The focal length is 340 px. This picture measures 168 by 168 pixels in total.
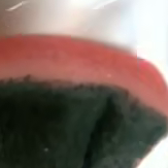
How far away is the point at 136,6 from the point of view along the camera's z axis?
9.1 cm

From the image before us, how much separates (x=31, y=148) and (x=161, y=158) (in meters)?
0.066

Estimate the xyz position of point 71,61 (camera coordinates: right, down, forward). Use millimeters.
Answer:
(-3, -5, 82)

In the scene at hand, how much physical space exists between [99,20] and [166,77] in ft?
0.093

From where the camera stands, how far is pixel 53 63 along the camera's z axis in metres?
0.079

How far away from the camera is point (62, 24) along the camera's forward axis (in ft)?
0.282

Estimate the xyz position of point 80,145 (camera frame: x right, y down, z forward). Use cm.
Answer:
(-0.1, 1.3, 7.0)

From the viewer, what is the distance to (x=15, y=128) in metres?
0.067

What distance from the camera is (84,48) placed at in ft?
0.286

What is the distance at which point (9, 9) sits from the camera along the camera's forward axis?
8.0 cm

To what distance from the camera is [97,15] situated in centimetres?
8.8

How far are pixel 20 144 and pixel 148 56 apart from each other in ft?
0.156

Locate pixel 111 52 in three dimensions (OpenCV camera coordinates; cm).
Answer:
(0.7, -0.8, 9.2)

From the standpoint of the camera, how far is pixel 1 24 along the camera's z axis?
0.265ft

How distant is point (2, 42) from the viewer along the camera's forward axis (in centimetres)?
8.1
